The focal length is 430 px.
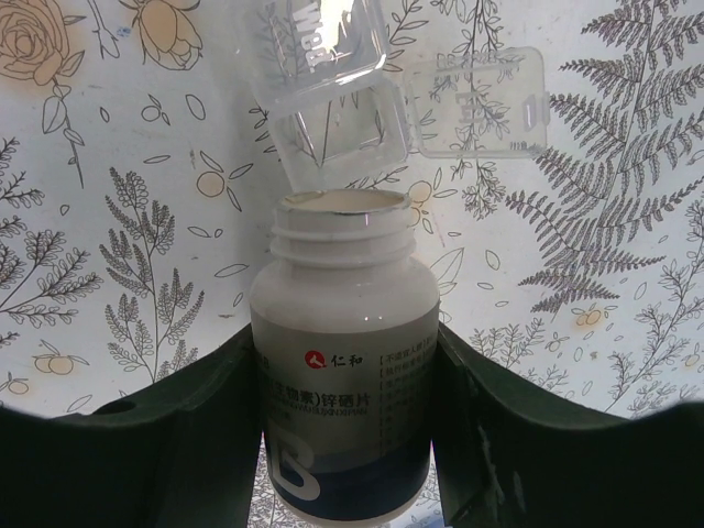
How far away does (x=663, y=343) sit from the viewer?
0.800 feet

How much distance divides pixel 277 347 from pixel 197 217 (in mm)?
75

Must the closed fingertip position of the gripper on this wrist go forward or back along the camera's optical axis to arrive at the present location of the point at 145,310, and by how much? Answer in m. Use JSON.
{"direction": "forward", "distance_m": 0.018}

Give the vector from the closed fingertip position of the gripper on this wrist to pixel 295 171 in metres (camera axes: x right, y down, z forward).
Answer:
(-0.019, -0.053, 0.003)

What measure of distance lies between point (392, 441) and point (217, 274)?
0.310 feet

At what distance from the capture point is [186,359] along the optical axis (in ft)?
0.600

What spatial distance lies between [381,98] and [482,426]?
0.110 meters

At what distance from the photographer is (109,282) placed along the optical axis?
0.521ft

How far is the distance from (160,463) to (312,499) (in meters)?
0.065

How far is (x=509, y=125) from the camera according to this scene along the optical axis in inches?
6.29

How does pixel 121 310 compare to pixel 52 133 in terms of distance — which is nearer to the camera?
pixel 52 133

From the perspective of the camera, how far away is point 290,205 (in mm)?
100

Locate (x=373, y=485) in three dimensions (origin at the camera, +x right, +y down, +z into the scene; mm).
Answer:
(5, 56, 110)

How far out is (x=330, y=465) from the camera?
0.107 metres

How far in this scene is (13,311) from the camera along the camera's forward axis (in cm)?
15.7

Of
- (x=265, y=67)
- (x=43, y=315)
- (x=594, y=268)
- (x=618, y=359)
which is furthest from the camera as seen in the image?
(x=618, y=359)

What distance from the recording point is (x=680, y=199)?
0.194 meters

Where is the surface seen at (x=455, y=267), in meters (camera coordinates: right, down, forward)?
(0.045, 0.000, 0.188)

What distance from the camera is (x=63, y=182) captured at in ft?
0.456

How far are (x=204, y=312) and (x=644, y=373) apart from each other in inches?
9.87

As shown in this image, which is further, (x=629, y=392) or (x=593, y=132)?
(x=629, y=392)

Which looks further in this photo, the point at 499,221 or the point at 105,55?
the point at 499,221

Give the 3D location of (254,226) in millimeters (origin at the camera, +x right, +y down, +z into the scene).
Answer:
(-36, -16, 160)

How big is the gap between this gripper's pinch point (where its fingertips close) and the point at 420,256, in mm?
50

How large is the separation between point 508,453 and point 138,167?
136mm

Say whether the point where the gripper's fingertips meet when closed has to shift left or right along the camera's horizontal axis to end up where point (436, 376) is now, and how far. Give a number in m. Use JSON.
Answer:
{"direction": "right", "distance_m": 0.024}

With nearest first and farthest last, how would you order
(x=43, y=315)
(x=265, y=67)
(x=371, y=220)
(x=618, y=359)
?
(x=371, y=220) → (x=265, y=67) → (x=43, y=315) → (x=618, y=359)
